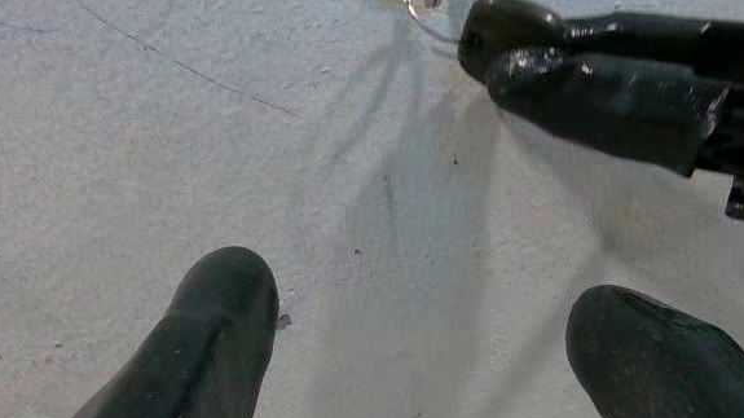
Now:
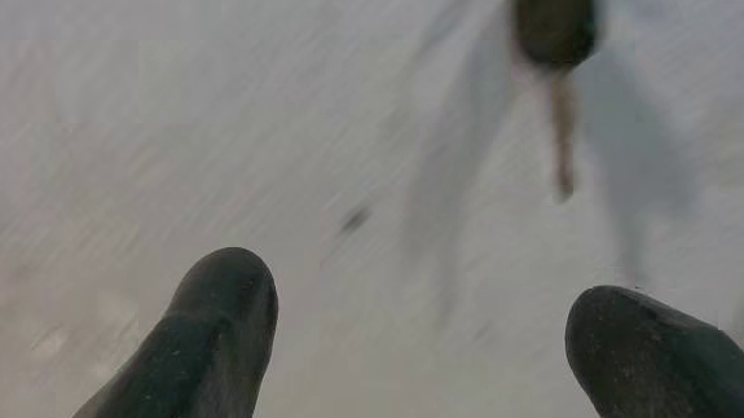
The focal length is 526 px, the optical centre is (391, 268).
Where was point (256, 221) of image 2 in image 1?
hidden
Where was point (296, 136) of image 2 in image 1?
[214, 246]
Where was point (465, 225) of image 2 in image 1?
[388, 318]
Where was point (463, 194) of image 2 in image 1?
[383, 289]
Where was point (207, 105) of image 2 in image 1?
[123, 222]
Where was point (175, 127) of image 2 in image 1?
[91, 245]
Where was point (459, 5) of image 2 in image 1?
[363, 120]
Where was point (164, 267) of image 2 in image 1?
[87, 379]
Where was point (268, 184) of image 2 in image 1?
hidden
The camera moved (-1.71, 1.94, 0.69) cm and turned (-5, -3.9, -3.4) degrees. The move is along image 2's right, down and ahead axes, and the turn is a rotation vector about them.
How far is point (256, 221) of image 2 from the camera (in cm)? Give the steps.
Match in image 1: hidden, so can't triangulate
Estimated depth ~ 20.7 cm
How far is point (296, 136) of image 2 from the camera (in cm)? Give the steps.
Match in image 1: (214, 246)
Lens distortion: small
With the camera's turn undone = (214, 246) rotated by (5, 3.9, 3.4) degrees = (255, 191)
Shift in y = 191 - 136 = 55 px
Pixels from centre = 191 - 268 = -77 px
Depth = (focal length * move down - pixels from centre * move ahead) / shift = (526 * 1.94 - (-77) * 0.69) / 55 = (1020.44 - (-53.13)) / 55 = 1073.57 / 55 = 19.5 cm
